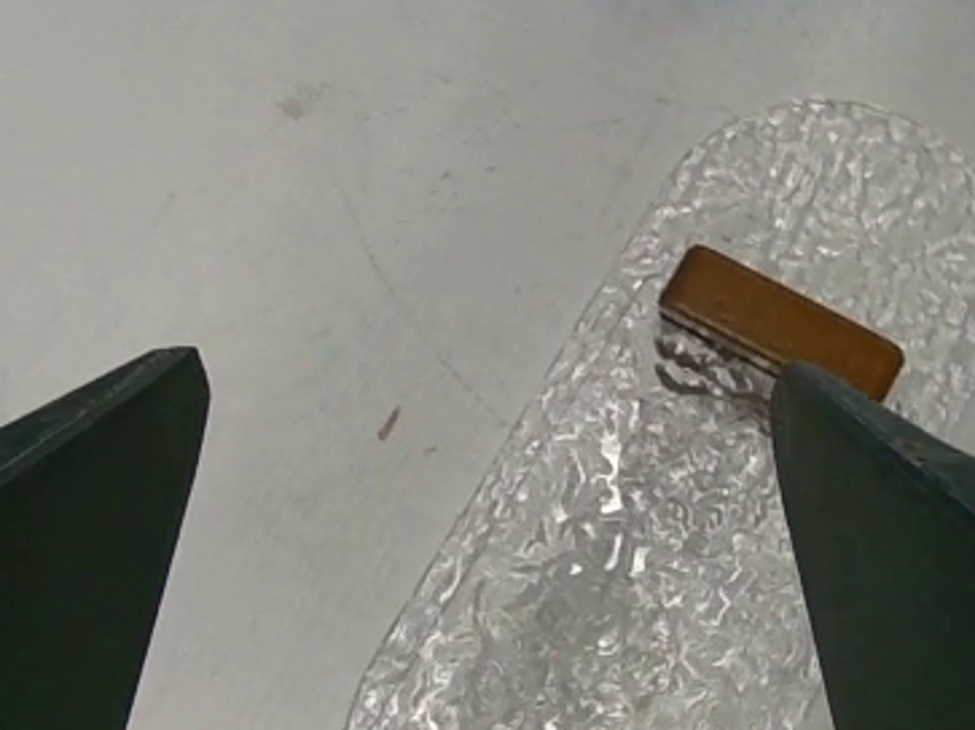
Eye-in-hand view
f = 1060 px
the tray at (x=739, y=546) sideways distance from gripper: 7.1 centimeters to the right
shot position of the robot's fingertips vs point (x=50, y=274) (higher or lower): lower
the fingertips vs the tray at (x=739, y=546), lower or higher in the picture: higher
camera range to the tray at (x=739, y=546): 31.9 centimeters
